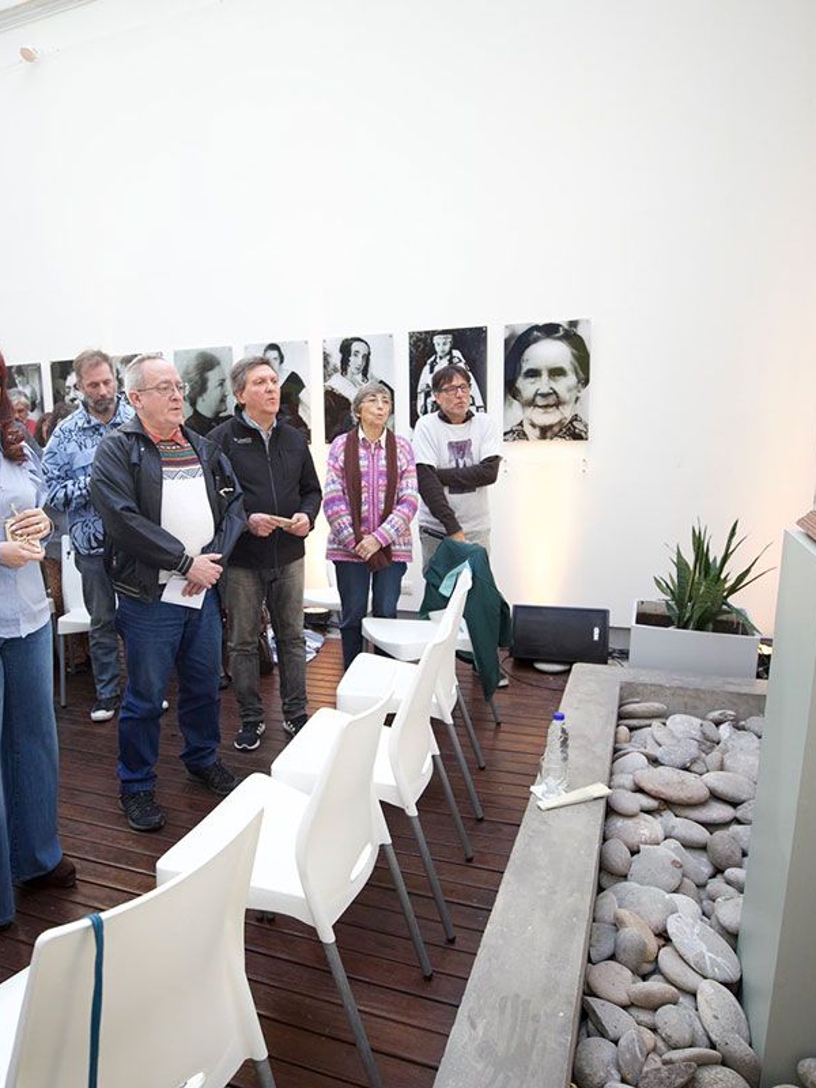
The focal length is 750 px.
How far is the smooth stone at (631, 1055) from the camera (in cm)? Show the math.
Edge pixels: (628, 1028), (637, 1083)
Physical span ~ 13.4 cm
Apparent span = sqrt((637 - 628)**2 + (1083 - 1028)**2) = 56 px
Depth = focal length * physical span / apparent span = 750 * 13.4 / 56 = 179.5 cm
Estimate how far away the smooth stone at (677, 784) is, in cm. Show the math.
Edge pixels: (633, 777), (712, 796)
Physical span ~ 31.3 cm
Apparent span = sqrt((712 - 633)**2 + (796 - 777)**2) = 81 px
Depth = focal length * physical span / apparent span = 750 * 31.3 / 81 = 289.8 cm
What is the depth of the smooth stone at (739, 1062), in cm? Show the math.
Edge pixels: (718, 1046), (760, 1077)
Physical span ~ 12.6 cm
Apparent span = sqrt((760 - 718)**2 + (1077 - 1046)**2) = 52 px
Depth = focal length * physical span / apparent span = 750 * 12.6 / 52 = 181.7 cm
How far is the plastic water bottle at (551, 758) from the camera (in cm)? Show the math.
Edge pixels: (564, 714), (541, 804)
Physical span ~ 38.0 cm
Apparent span = sqrt((564 - 541)**2 + (804 - 714)**2) = 93 px
Depth = focal length * physical span / apparent span = 750 * 38.0 / 93 = 306.5 cm
